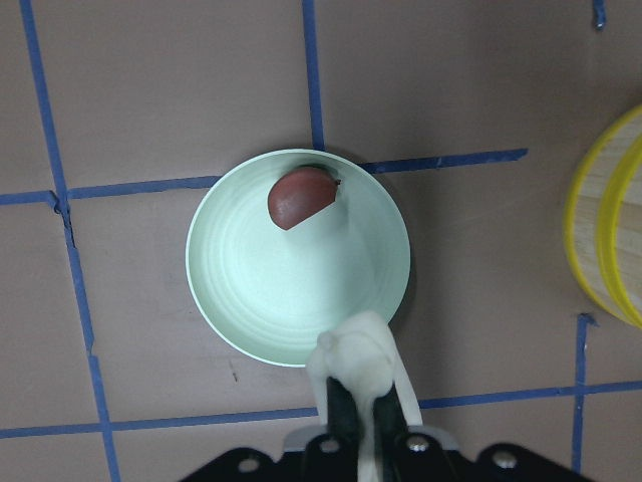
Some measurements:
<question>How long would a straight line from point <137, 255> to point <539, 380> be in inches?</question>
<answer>16</answer>
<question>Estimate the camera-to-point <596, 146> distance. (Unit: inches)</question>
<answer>16</answer>
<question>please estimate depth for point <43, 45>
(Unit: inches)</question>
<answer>16</answer>
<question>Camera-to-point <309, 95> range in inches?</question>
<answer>16</answer>
